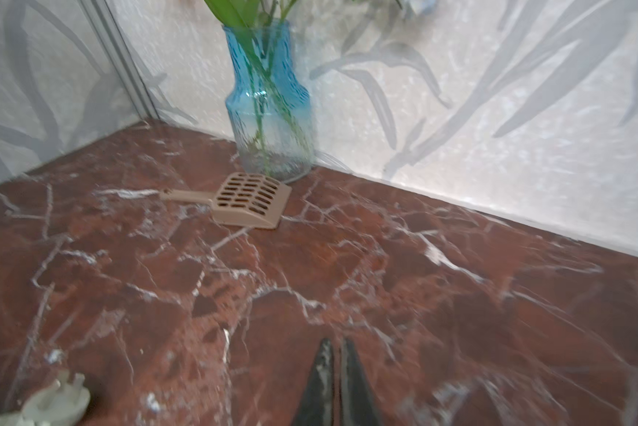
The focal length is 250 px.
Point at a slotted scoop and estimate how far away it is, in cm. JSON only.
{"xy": [249, 201], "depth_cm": 33.8}
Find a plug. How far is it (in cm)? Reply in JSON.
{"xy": [53, 401], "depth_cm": 18.1}
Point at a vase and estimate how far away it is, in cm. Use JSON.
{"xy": [270, 111], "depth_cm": 35.6}
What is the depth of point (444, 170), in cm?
38.5
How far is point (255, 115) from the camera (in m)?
0.354
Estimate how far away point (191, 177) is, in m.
0.417
